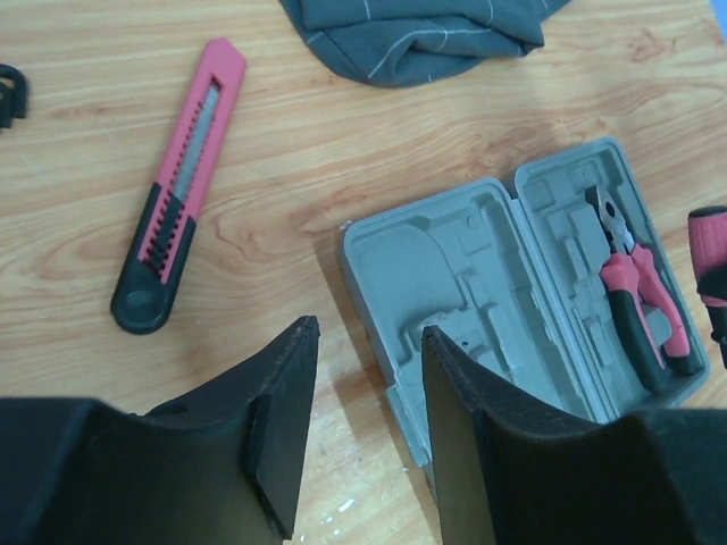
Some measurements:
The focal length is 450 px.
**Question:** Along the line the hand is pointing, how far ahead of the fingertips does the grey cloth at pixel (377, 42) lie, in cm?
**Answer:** 18.8 cm

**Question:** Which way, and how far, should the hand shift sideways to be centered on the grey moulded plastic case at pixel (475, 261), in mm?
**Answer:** 65 mm right

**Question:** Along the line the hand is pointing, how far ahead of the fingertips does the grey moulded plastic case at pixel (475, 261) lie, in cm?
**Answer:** 11.0 cm

